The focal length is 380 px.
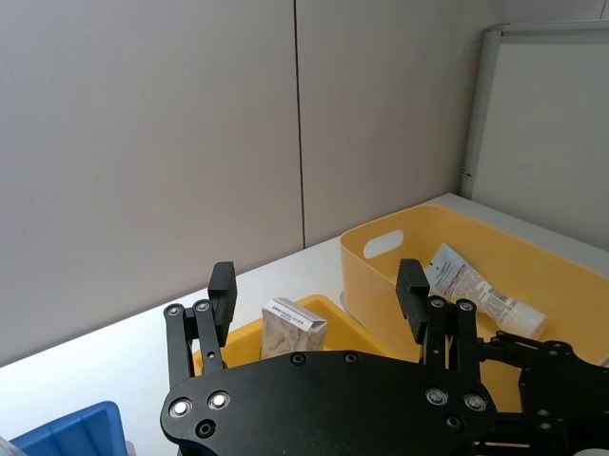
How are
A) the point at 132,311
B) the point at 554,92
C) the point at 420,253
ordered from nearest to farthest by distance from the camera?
the point at 132,311 → the point at 420,253 → the point at 554,92

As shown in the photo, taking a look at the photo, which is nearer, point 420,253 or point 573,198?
point 420,253

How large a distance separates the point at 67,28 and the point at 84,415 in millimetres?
365

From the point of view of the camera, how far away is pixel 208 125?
1.636 ft

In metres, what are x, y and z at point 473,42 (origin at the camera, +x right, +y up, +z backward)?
(0.350, 0.386, -0.765)

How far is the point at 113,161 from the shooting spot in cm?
44.3

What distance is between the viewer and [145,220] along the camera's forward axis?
49.8 centimetres

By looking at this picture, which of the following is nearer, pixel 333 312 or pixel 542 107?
pixel 333 312

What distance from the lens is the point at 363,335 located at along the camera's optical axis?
0.42 meters

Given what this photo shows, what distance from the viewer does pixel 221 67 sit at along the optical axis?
0.48 meters

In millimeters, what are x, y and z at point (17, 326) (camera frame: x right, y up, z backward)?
(-346, -118, -449)

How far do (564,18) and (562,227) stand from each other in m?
0.41

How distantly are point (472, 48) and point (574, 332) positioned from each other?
600 mm

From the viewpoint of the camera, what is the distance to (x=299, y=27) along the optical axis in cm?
51.6

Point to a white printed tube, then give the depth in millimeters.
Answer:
(476, 290), 476 millimeters

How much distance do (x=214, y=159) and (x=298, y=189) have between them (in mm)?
169

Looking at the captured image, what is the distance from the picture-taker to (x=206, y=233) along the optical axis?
56.8cm

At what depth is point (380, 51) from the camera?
2.044 ft
